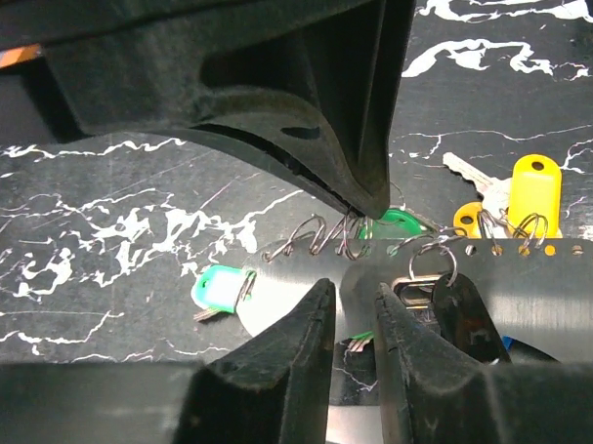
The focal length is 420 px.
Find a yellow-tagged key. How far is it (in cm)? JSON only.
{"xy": [535, 178], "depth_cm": 19.0}
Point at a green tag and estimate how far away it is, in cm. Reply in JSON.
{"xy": [216, 290], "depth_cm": 21.5}
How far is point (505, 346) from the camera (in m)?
0.156
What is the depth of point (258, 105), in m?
0.064
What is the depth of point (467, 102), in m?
0.230
